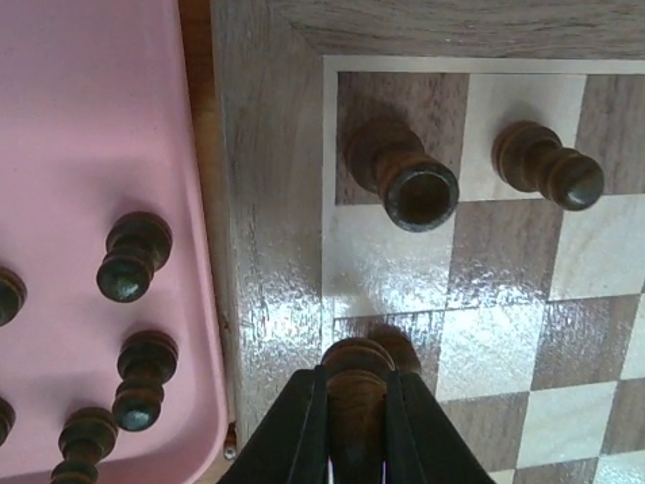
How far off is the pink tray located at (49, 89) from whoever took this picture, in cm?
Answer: 12.4 cm
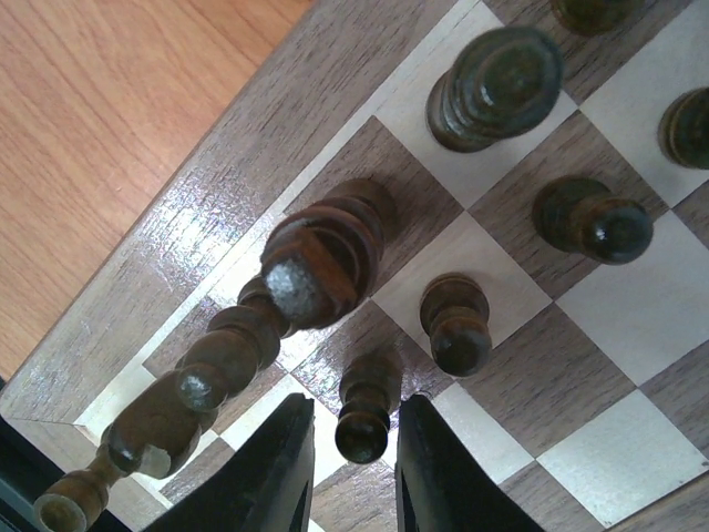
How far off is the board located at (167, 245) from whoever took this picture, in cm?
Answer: 11.0 cm
